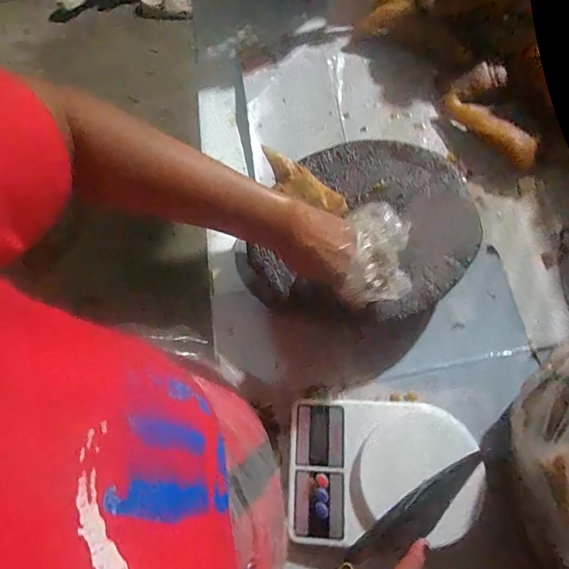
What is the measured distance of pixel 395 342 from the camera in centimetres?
53.0

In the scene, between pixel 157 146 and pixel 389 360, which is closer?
pixel 157 146

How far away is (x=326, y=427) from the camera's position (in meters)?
0.498

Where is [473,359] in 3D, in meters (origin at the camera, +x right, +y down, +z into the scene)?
(0.242, 0.096, 0.531)

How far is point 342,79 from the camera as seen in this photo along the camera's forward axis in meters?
0.673

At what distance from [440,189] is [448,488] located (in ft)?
1.159

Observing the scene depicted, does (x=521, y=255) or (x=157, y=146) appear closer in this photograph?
(x=157, y=146)

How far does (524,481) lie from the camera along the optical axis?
1.351ft

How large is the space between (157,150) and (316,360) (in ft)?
1.034

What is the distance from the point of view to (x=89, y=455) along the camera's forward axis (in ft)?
0.556

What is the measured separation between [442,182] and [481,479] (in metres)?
0.355

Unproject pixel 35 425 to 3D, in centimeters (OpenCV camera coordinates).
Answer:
(-9.6, 5.4, 15.9)

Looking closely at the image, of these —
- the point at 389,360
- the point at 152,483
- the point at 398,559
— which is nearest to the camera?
the point at 152,483

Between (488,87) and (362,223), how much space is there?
38.2 cm

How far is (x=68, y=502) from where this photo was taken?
15.8 centimetres

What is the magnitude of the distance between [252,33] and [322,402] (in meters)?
0.607

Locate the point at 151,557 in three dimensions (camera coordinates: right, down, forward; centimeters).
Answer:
(-5.6, 11.5, 17.5)

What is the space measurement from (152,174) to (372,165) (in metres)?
0.320

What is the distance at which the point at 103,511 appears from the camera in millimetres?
166

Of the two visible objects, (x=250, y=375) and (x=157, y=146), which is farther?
(x=250, y=375)

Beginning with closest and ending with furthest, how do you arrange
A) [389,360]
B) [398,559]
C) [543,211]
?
[398,559]
[389,360]
[543,211]

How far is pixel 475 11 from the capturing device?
2.035 feet

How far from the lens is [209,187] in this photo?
35.5cm
